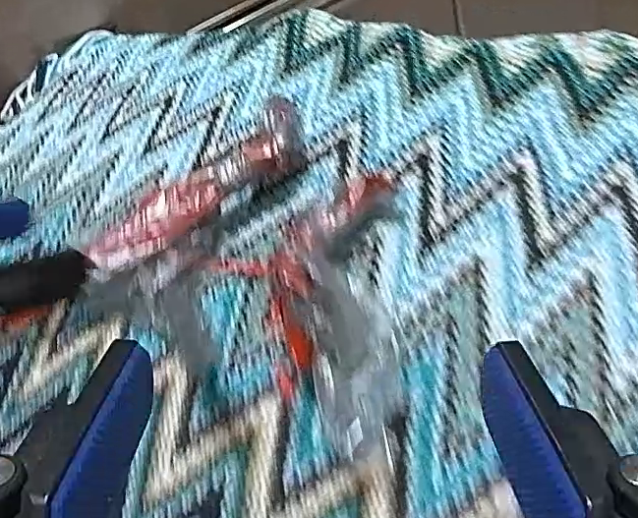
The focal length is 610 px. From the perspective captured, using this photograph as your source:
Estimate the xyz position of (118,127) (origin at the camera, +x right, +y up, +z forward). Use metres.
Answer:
(-0.123, 0.079, 0.351)

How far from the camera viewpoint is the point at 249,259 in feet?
0.84

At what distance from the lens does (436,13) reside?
2.094 ft

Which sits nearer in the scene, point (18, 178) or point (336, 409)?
point (336, 409)

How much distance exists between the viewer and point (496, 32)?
704mm

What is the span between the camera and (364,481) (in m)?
0.18

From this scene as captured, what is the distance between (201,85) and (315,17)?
8.5 centimetres

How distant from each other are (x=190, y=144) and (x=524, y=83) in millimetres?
178

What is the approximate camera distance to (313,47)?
35.2cm

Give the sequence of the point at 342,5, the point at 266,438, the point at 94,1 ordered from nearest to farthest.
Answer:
the point at 266,438 → the point at 94,1 → the point at 342,5

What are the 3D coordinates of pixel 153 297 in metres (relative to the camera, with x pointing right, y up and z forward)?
(-0.068, -0.016, 0.243)

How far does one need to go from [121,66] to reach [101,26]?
0.301ft

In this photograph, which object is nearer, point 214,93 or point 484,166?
point 484,166

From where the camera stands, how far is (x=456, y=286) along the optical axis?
0.714 ft

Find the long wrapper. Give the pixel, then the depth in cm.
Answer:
[180,216], 24.7 cm

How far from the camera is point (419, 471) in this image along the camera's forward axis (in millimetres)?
178

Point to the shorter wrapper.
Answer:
[308, 310]

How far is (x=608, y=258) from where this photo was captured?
0.672ft

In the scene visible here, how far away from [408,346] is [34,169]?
266 mm
